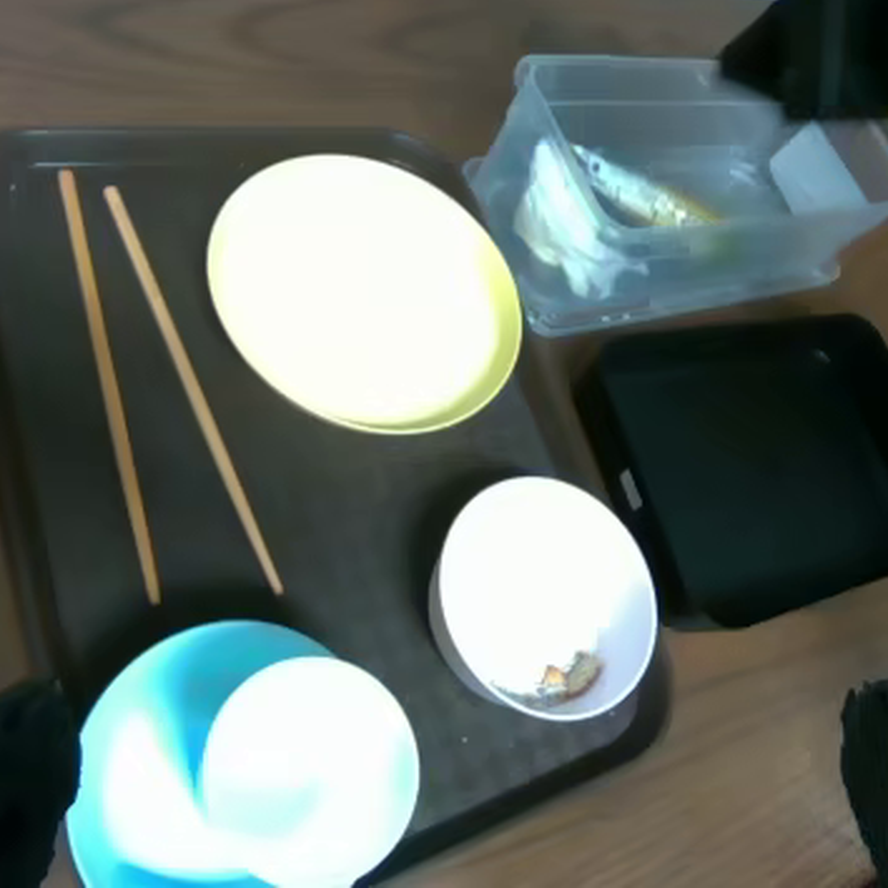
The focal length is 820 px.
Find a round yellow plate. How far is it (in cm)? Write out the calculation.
Position in the image: (362, 287)
Opposite edges: (216, 220), (510, 367)
Span in the image = √((510 - 216)² + (367 - 220)²) = 329 px
Real span ≈ 18.5 cm
Distance = focal length × real span / span in the image = 820 × 18.5 / 329 = 46.1 cm
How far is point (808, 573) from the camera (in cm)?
53.2
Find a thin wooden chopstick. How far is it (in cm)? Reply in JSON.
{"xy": [111, 194], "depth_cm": 44.0}
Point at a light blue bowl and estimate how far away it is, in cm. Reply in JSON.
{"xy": [144, 846], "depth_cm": 32.5}
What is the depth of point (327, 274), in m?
0.473
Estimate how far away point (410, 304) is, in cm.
48.7
